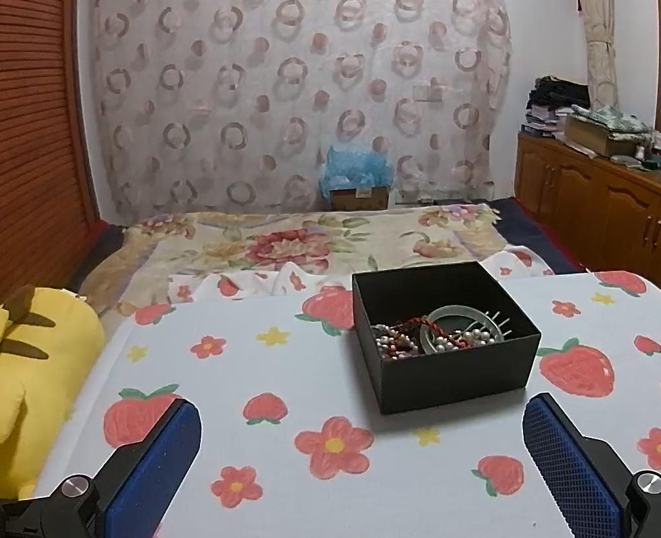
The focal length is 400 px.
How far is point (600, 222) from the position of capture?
4.953ft

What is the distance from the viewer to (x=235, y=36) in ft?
5.947

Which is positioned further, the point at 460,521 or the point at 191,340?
the point at 191,340

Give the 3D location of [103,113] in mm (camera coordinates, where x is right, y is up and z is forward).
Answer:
(-1293, 880, 1891)

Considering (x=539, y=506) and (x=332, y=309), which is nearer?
(x=539, y=506)

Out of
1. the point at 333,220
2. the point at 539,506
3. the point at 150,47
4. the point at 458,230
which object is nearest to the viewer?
the point at 539,506

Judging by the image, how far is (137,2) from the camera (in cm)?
164.3

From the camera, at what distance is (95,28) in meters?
1.664

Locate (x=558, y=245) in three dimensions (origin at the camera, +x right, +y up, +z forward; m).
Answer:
(0.766, 0.086, 1.206)

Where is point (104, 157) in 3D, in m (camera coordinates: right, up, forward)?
(-1.316, 0.650, 2.002)

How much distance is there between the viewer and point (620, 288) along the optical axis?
425 millimetres

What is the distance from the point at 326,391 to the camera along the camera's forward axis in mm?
320

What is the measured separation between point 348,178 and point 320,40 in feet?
2.526

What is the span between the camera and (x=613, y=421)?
250 mm

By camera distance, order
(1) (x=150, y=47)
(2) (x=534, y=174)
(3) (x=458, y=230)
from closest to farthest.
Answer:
1. (3) (x=458, y=230)
2. (1) (x=150, y=47)
3. (2) (x=534, y=174)

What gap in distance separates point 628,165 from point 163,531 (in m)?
1.912

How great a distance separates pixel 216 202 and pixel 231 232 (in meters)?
0.884

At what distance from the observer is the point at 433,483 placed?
0.232 metres

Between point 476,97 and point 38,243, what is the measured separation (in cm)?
214.5

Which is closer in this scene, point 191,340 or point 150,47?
point 191,340

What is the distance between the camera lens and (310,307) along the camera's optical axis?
437 millimetres

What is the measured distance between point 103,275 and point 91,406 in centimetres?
82.2

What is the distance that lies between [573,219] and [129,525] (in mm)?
2087
